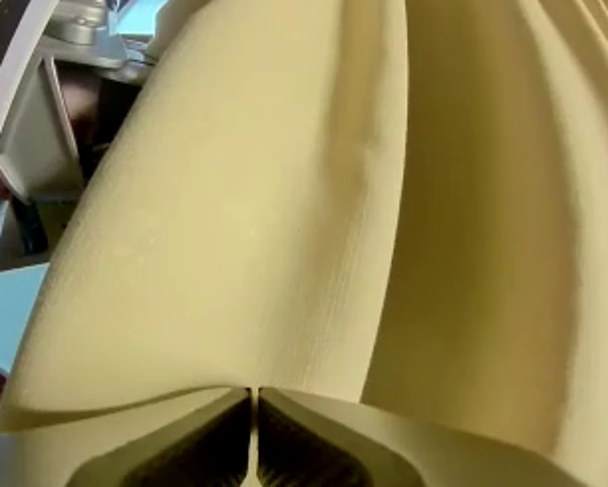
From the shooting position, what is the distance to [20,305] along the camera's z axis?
0.265 m

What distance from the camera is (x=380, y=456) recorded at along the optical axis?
0.065 m

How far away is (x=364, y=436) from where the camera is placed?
0.245 feet

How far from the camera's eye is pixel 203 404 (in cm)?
9.1

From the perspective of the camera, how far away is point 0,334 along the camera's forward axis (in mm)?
251
